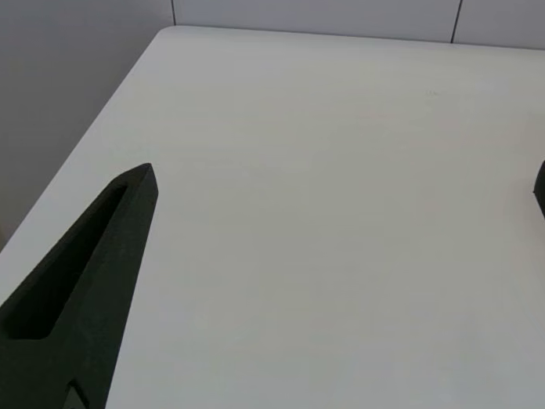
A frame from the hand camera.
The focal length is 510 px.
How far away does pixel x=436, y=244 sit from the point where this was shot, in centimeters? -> Around 39.6 cm.
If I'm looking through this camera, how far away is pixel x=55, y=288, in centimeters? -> Around 8.8 cm.
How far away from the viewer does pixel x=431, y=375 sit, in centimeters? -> Around 31.3 cm.
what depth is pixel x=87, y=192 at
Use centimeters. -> Around 43.6 cm.
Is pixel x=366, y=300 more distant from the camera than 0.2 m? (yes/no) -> Yes.
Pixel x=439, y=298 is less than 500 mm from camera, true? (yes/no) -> Yes.
